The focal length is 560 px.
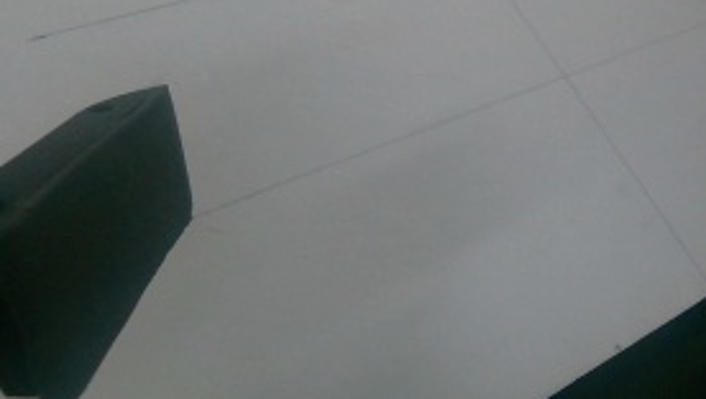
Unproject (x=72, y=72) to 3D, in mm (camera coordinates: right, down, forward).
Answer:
(-104, -48, 218)

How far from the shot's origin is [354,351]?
0.613 ft

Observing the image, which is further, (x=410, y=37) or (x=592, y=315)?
(x=410, y=37)

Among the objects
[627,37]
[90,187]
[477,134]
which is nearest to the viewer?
[90,187]

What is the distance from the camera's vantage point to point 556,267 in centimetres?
20.4

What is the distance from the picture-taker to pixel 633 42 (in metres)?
0.251

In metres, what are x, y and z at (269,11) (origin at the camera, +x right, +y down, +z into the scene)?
(-0.035, -0.081, 0.238)

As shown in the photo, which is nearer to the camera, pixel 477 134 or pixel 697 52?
pixel 477 134

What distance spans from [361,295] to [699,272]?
5.32 inches

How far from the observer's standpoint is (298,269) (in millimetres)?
196

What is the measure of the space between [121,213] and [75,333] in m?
0.015

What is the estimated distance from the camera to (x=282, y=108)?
22.0 cm

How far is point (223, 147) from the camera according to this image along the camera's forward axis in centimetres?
21.2

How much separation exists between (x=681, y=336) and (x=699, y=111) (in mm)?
108

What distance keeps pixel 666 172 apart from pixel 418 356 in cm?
13.4

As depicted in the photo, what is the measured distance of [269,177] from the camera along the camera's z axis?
0.208 m

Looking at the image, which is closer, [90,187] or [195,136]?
[90,187]

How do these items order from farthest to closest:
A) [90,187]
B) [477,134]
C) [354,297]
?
1. [477,134]
2. [354,297]
3. [90,187]

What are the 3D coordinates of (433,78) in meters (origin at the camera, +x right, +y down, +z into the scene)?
(0.035, -0.052, 0.233)

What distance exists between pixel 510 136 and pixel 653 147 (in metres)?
0.067

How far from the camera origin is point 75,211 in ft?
0.221

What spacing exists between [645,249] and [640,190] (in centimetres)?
2.6

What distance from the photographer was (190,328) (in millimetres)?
186
